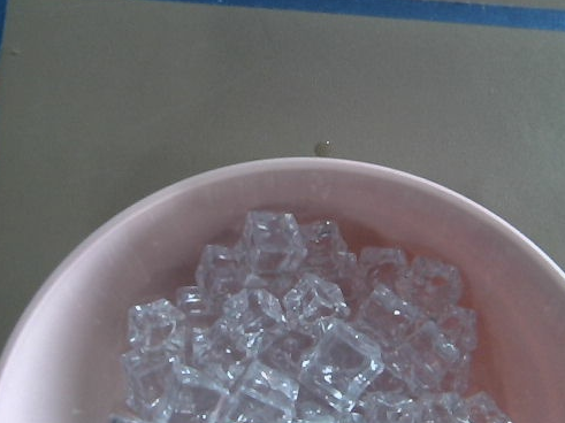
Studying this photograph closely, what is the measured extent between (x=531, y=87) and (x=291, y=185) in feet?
0.485

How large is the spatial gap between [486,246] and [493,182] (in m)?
0.089

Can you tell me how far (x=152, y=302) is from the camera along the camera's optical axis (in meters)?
0.221

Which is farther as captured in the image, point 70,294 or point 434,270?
point 434,270

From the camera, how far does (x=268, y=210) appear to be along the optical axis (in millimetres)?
205

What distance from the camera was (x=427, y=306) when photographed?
0.214 m

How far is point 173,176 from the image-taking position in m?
0.264

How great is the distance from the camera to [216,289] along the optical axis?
0.219 m

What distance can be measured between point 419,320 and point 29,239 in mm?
192

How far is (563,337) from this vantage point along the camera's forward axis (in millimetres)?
170

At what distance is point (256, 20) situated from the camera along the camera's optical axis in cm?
26.4

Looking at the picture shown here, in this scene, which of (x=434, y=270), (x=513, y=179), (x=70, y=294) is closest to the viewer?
(x=70, y=294)

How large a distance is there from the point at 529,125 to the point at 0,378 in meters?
0.243

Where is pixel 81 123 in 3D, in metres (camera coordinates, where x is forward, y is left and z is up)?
(0.267, 0.101, 0.044)

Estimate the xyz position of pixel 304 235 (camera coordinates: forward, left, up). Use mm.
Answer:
(217, -9, -10)

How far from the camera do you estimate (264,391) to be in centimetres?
21.1

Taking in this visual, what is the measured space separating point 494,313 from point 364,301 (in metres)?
0.049

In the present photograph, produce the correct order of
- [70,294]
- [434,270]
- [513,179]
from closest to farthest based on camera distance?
[70,294], [434,270], [513,179]

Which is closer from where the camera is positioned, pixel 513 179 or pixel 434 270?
pixel 434 270

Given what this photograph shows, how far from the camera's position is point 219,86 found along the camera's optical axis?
0.264 metres

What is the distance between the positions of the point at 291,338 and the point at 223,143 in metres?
0.103

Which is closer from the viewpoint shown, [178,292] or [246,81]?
[178,292]

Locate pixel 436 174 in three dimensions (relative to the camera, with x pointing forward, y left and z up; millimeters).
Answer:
(256, -74, 18)
